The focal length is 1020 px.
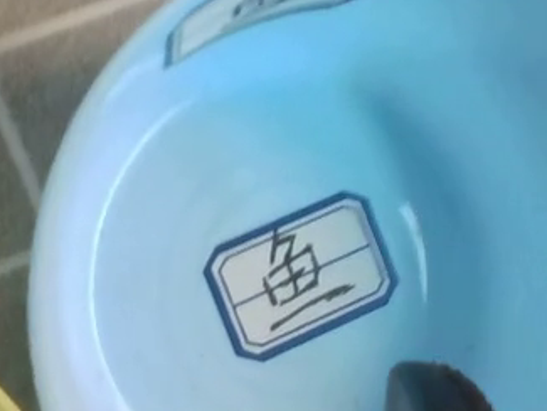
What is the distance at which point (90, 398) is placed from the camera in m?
0.186

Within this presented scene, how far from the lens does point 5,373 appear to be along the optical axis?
0.192 metres

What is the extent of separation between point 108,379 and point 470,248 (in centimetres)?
8.1

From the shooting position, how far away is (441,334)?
22.0 centimetres

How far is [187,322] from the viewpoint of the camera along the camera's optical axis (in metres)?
0.203

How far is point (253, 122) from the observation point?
0.206 m

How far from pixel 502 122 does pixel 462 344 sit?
4.7 centimetres

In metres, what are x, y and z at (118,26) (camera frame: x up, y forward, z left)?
(0.036, 0.204, 0.031)

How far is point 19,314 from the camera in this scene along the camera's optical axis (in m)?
0.193

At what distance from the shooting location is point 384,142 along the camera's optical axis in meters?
0.216

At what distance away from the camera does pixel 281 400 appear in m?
0.209

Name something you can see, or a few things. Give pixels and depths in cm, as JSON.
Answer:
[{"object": "light blue bowl", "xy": [477, 152], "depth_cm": 21.2}]

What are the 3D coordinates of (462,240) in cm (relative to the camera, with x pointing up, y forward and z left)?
(-0.7, 22.0, -3.9)

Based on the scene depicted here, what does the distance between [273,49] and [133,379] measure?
2.74 inches

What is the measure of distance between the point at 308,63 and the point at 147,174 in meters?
0.039
